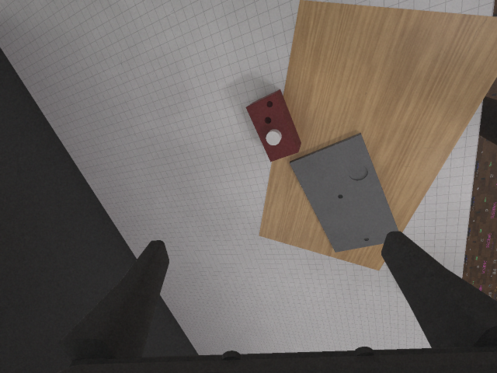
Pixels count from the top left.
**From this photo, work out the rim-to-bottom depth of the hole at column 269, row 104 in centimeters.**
0.7cm.

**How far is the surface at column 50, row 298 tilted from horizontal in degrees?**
90°.

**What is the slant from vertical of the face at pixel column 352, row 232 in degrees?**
90°.

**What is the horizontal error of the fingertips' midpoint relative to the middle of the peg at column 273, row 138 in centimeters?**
5.1cm.

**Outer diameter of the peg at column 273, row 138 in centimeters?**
2.0cm.

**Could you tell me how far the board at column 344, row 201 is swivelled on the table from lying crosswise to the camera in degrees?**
59°.

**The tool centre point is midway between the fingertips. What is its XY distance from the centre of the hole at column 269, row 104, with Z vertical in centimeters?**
5.8cm.

